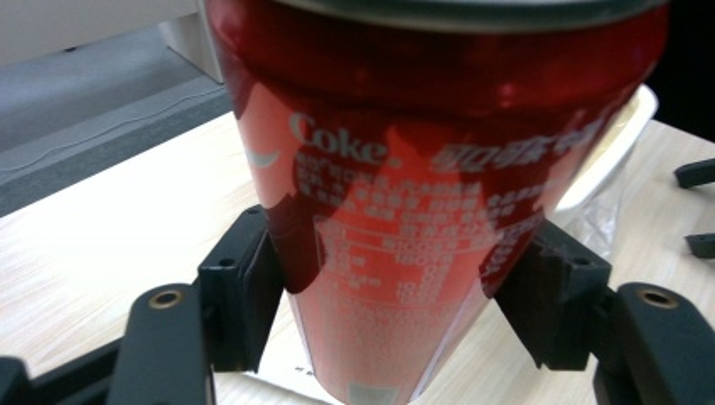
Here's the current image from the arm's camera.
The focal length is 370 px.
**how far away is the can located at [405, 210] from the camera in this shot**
It's about 4.7 cm away.

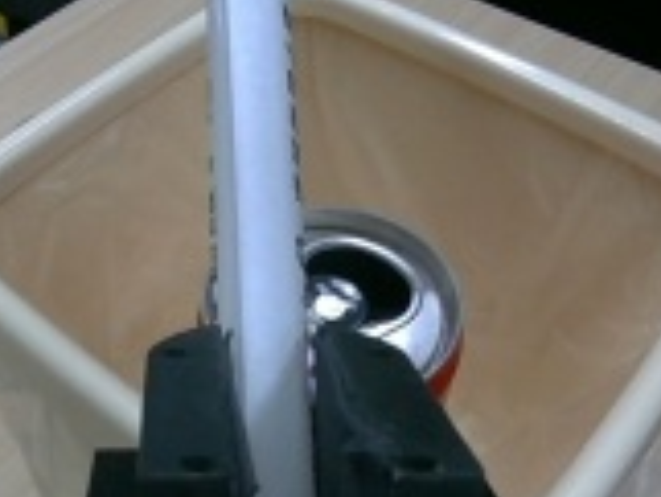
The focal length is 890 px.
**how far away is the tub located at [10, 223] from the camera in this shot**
It's about 22.0 cm away.

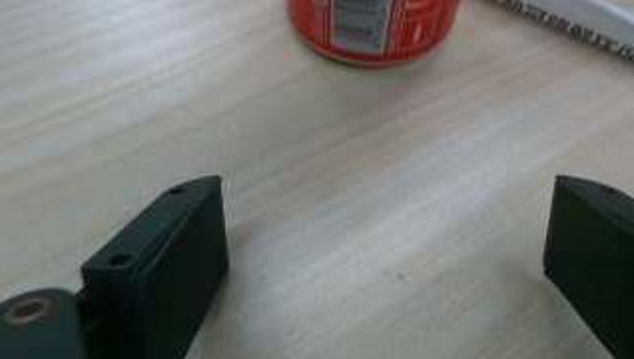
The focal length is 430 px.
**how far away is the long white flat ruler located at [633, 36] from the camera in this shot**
It's about 13.2 cm away.

